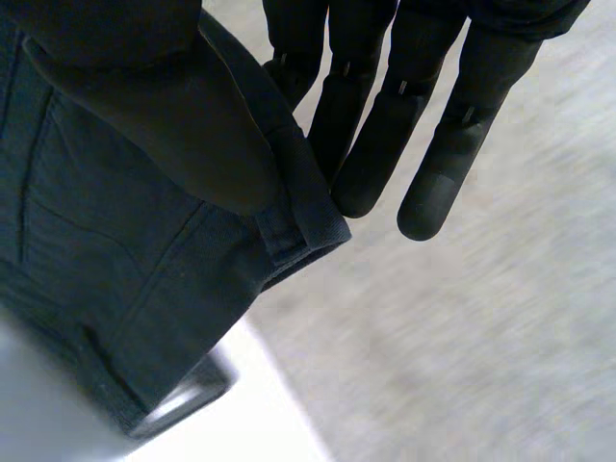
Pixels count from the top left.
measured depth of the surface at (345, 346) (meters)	0.56
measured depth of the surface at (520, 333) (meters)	0.52
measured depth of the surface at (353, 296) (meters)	0.57
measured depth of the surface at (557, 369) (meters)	0.51
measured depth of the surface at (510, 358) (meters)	0.52
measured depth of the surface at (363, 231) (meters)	0.57
